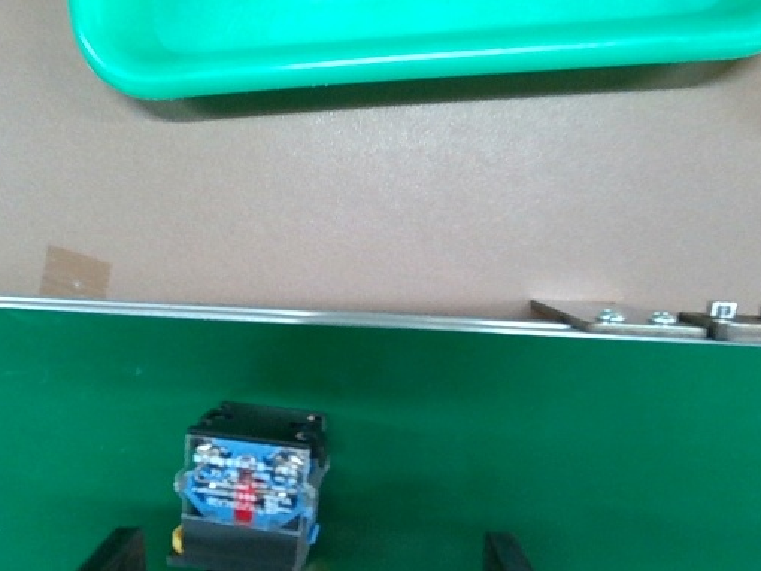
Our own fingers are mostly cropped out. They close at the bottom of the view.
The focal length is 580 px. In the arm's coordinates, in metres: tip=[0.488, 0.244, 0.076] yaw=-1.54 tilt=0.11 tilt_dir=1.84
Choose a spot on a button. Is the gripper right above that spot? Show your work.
Button: pixel (246, 521)
Where the gripper would land: (320, 543)
Gap right in the image ~ -0.015 m
Gap up in the image ~ 0.016 m
Image right, in the arm's axes = (cos(yaw), sin(yaw)) = (cos(-1.54), sin(-1.54)) = (0.031, -1.000)
Image up, in the arm's axes = (-sin(yaw), cos(yaw)) = (1.000, 0.031)
Move = gap right * image right + gap up * image up = -0.015 * (0.031, -1.000) + 0.016 * (1.000, 0.031) = (0.016, 0.015) m
Target = tip + move = (0.488, 0.244) + (0.016, 0.015) = (0.504, 0.259) m
Length of the move = sqrt(0.016**2 + 0.015**2) = 0.022 m
Lined up (within 0.02 m)? 0.022 >= 0.02, so no
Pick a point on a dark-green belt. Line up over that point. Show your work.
Dark-green belt: pixel (593, 453)
Where the gripper would land: (320, 543)
Gap right in the image ~ 0.079 m
Gap up in the image ~ 0.024 m
Image right, in the arm's axes = (cos(yaw), sin(yaw)) = (cos(-1.54), sin(-1.54)) = (0.031, -1.000)
Image up, in the arm's axes = (-sin(yaw), cos(yaw)) = (1.000, 0.031)
Move = gap right * image right + gap up * image up = 0.079 * (0.031, -1.000) + 0.024 * (1.000, 0.031) = (0.026, -0.078) m
Target = tip + move = (0.488, 0.244) + (0.026, -0.078) = (0.514, 0.166) m
Length of the move = sqrt(0.026**2 + (-0.078)**2) = 0.082 m
Already lined up (within 0.02 m)? 0.082 >= 0.02, so no
